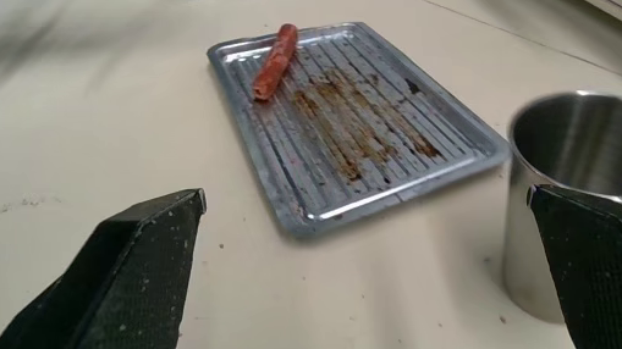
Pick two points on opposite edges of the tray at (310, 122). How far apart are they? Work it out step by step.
True span ≈ 14.0 cm
Opposite edges: (245, 148), (429, 77)
Span in the image = √((429 − 245)² + (148 − 77)²) = 197 px
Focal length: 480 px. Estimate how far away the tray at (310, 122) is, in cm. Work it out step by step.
Depth = focal length × true span ÷ span in the image = 480 × 14.0 ÷ 197 = 34.1 cm
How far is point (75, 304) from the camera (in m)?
0.061
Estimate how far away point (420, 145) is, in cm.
30.1
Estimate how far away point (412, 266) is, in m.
0.241
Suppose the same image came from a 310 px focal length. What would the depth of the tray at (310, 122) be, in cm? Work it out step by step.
Depth = focal length × true span ÷ span in the image = 310 × 14.0 ÷ 197 = 22.0 cm
